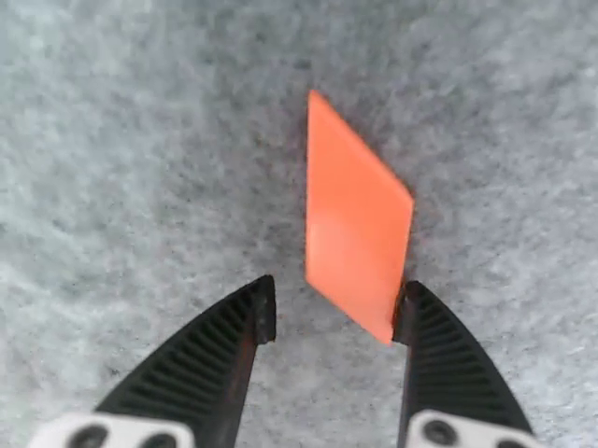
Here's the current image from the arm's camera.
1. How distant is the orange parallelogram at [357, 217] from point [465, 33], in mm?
Approximately 47 mm.
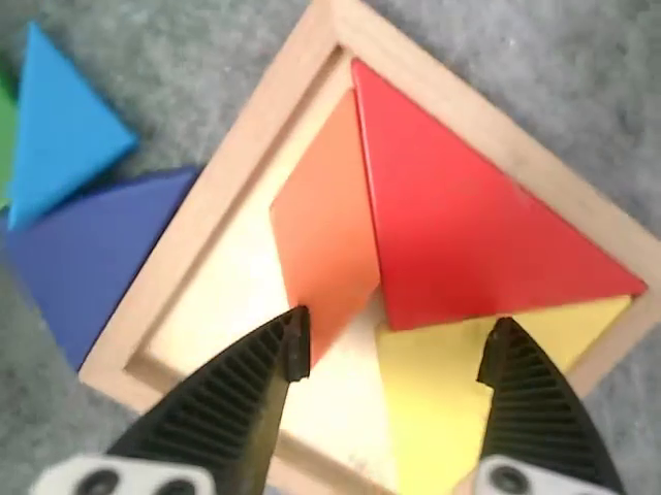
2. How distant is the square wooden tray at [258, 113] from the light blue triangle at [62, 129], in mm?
Approximately 46 mm.
